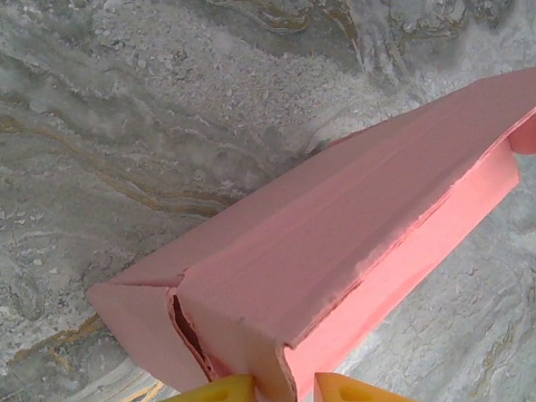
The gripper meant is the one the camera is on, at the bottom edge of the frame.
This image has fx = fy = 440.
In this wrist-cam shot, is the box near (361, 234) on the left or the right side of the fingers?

right

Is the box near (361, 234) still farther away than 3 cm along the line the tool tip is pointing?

no

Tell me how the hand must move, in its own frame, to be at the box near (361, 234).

1.6 cm right, 3.2 cm up and 1.4 cm forward

